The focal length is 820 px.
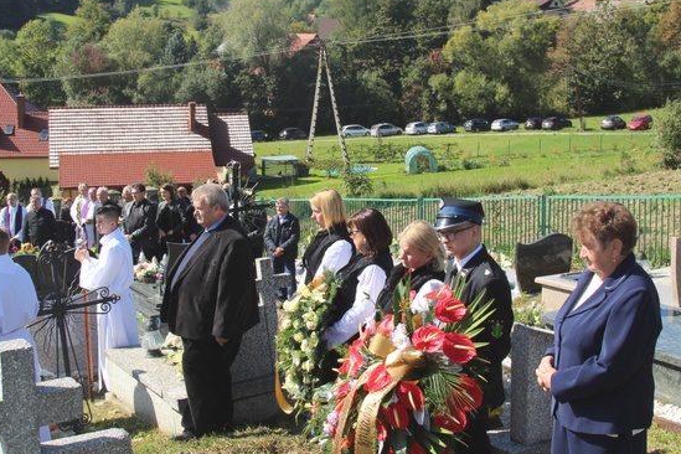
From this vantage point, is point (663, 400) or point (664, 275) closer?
point (663, 400)

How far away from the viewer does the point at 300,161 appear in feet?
177

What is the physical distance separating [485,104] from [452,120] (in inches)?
144

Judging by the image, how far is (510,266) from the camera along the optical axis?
562 inches

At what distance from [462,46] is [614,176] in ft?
162

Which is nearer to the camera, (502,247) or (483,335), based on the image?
(483,335)

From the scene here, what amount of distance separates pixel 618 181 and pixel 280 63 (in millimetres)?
49168

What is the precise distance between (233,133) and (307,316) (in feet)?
137

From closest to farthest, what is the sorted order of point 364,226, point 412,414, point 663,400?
point 412,414 < point 364,226 < point 663,400

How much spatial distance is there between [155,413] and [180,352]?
22.1 inches

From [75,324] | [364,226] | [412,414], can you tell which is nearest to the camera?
[412,414]

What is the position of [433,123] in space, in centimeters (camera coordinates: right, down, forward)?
(826, -921, 7256)

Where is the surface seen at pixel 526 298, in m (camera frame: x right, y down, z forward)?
(2.46, 0.94, 10.89)

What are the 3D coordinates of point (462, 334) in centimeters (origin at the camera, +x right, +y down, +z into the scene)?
(62, 55, 420)

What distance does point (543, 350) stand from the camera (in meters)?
4.59

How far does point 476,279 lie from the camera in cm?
451

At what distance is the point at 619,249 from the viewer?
149 inches

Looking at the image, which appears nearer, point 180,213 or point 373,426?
point 373,426

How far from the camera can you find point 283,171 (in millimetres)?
53290

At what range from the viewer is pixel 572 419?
3.88 meters

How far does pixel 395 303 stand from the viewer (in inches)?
171

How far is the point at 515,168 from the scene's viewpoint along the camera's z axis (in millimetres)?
44089

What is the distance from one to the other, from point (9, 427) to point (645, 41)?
76668 millimetres
